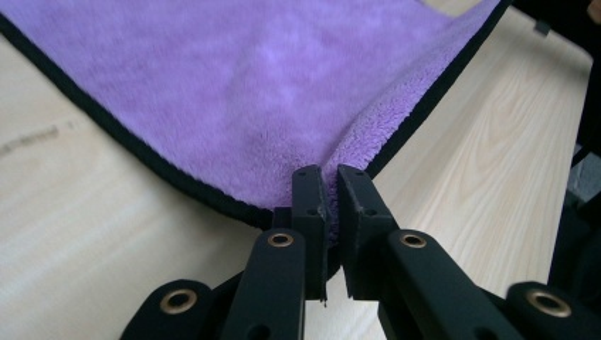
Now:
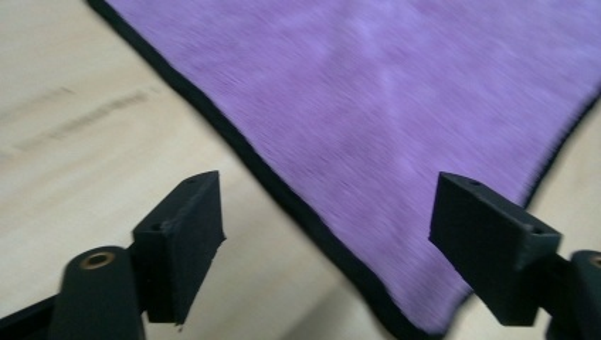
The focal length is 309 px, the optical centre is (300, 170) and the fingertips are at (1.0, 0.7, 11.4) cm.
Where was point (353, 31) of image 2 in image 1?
[260, 57]
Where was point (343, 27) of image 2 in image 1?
[251, 53]
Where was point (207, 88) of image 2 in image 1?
[112, 104]
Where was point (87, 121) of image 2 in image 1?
out of view
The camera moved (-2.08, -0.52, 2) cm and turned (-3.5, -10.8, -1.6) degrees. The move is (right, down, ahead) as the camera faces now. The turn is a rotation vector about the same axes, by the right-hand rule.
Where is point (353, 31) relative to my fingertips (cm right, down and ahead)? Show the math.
In image 1: (260, 57)
Lens distortion: small
With the camera's turn undone = (260, 57) rotated by (3.5, 10.8, 1.6) degrees = (322, 35)
Disparity in x = 322 − 353 = -31 px
Pixels from centre = 322 − 300 = 22 px
Depth = (focal length × move right − pixels from centre × move ahead) ÷ disparity = (309 × (-2.08) − 22 × 2) ÷ (-31) = (-642.72 − 44) ÷ (-31) = -686.72 ÷ (-31) = 22.2 cm
Right of the camera = (x − centre x) × depth ÷ focal length = (353 − 300) × 22.2 ÷ 309 = 3.8 cm
Down from the camera = (y − centre y) × depth ÷ focal length = (31 − 170) × 22.2 ÷ 309 = -10.0 cm
From the fingertips = (right, down, depth) − fingertips = (3.8, -10.0, 22.2) − (1.0, 0.7, 11.4) = (2.8, -10.7, 10.8) cm
Between the fingers? no
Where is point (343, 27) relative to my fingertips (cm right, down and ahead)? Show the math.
In image 1: (251, 53)
Lens distortion: small
With the camera's turn undone = (251, 53) rotated by (3.5, 10.8, 1.6) degrees = (313, 32)
Disparity in x = 313 − 343 = -30 px
Pixels from centre = 313 − 300 = 13 px
Depth = (focal length × move right − pixels from centre × move ahead) ÷ disparity = (309 × (-2.08) − 13 × 2) ÷ (-30) = (-642.72 − 26) ÷ (-30) = -668.72 ÷ (-30) = 22.3 cm
Right of the camera = (x − centre x) × depth ÷ focal length = (343 − 300) × 22.3 ÷ 309 = 3.1 cm
Down from the camera = (y − centre y) × depth ÷ focal length = (27 − 170) × 22.3 ÷ 309 = -10.3 cm
From the fingertips = (right, down, depth) − fingertips = (3.1, -10.3, 22.3) − (1.0, 0.7, 11.4) = (2.1, -11.0, 10.9) cm
Between the fingers? no
